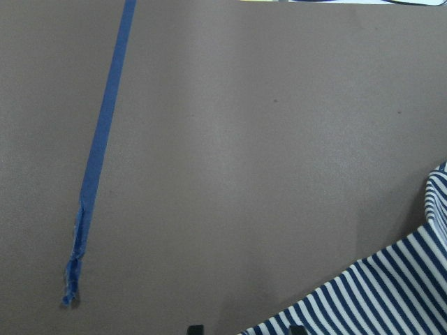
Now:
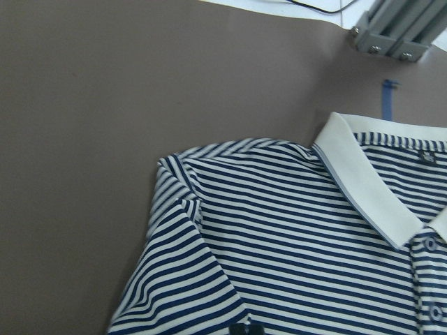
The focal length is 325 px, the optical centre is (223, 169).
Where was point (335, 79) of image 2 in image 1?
out of view
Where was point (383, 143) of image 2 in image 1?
out of view
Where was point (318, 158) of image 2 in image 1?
out of view
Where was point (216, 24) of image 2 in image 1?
[392, 27]
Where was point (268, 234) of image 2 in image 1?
out of view
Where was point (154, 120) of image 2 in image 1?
[384, 136]
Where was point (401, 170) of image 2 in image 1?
out of view
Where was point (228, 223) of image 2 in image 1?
out of view
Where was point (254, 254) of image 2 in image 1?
out of view
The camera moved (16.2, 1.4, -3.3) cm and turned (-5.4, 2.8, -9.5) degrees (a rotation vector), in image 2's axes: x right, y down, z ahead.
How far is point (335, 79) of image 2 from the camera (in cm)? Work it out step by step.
Same point in image 1: out of view, so can't triangulate
Estimated depth ≈ 30.7 cm
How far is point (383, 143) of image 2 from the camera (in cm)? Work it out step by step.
Same point in image 1: out of view, so can't triangulate
Estimated depth ≈ 27.6 cm
